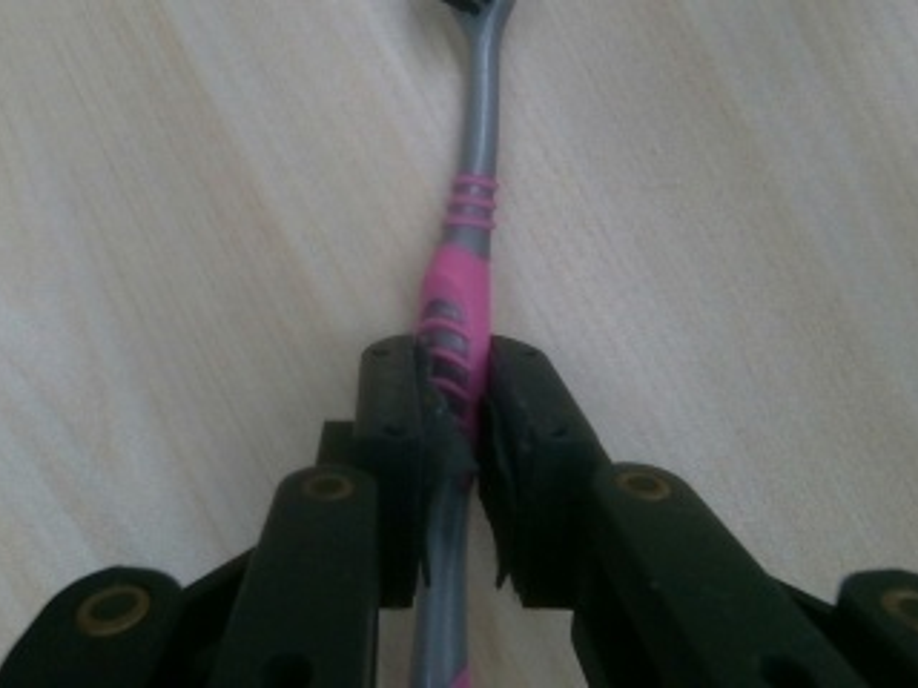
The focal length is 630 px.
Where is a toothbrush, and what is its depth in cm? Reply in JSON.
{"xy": [454, 299], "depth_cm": 9.1}
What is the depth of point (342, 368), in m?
0.118
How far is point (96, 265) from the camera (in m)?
0.117
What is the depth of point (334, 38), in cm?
11.5
